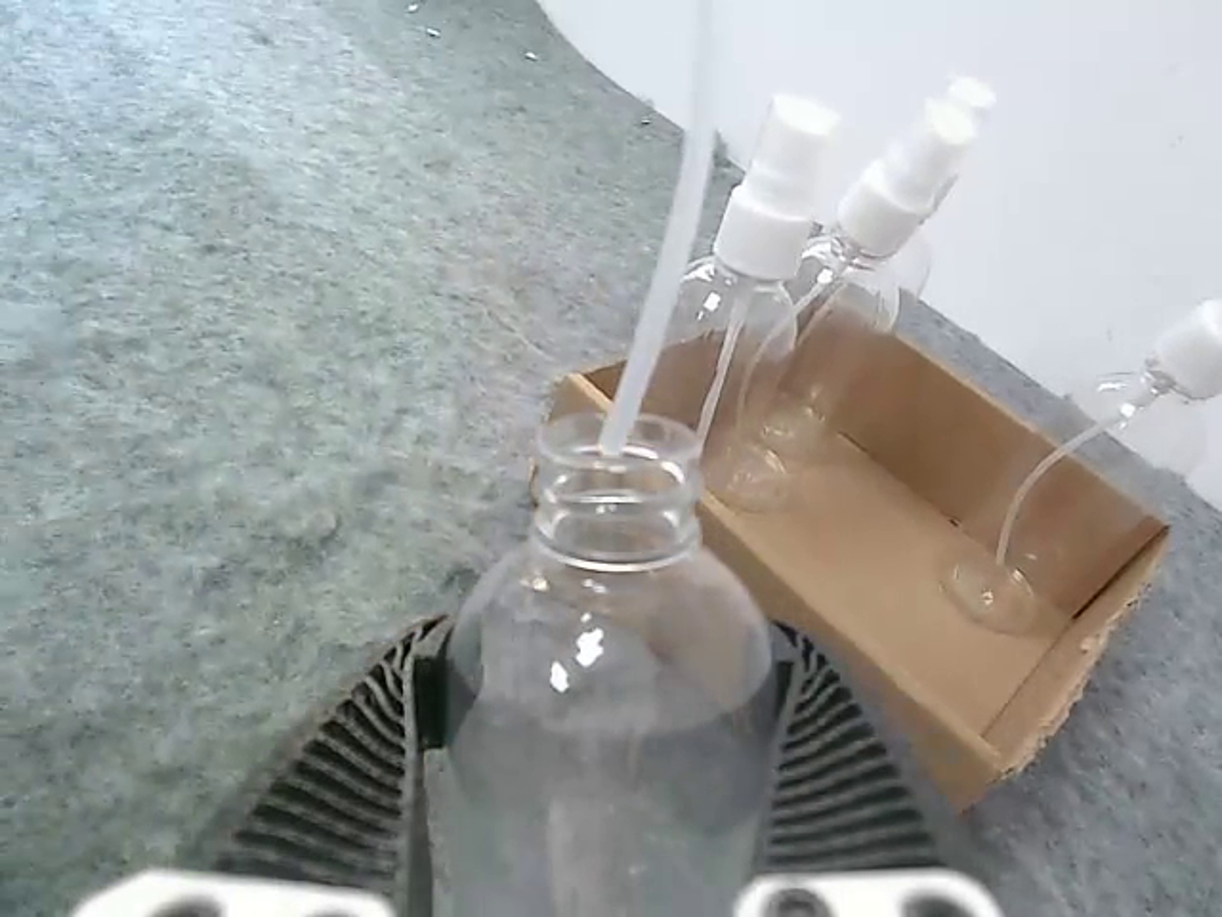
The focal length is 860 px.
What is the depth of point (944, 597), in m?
0.316
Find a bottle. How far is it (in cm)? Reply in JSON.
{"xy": [613, 688], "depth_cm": 10.5}
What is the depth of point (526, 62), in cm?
59.1
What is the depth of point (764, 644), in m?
0.116
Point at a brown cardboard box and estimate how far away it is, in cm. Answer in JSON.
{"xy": [842, 564], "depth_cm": 31.2}
